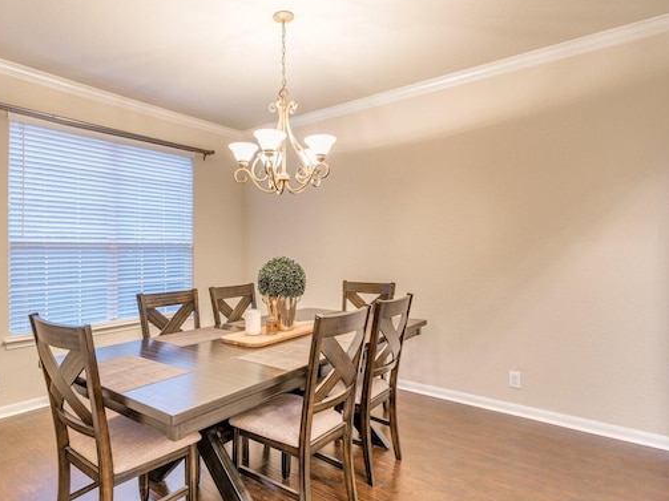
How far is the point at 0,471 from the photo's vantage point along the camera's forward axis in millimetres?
2380

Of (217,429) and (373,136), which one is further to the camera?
(373,136)

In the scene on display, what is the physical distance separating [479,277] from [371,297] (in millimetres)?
1002

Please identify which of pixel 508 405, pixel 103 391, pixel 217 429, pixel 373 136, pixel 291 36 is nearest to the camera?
pixel 103 391

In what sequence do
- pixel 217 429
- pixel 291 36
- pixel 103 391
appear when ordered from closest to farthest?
pixel 103 391 < pixel 217 429 < pixel 291 36

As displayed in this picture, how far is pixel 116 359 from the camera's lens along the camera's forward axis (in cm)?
207

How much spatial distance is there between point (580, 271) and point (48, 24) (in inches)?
150

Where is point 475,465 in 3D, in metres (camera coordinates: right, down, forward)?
(0.81, 1.24, 2.50)

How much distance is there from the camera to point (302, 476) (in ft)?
5.89

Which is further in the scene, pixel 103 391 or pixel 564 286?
pixel 564 286

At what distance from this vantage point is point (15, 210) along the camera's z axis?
125 inches

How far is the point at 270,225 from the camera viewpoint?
4783 mm

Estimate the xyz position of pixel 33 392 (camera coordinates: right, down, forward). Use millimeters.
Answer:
(-2351, 1109, 3302)

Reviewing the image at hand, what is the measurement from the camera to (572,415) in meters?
3.01

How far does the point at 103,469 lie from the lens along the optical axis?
1.52 m

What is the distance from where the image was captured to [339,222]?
4198mm

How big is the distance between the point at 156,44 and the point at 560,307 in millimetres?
3353

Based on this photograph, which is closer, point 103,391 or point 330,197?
point 103,391

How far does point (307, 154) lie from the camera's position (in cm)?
260

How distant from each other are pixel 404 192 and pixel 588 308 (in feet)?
5.45

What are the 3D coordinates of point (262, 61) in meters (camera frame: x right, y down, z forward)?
(-0.54, -1.42, 3.12)

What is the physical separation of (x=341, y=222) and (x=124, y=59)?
2283 mm

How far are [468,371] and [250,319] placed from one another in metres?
1.93
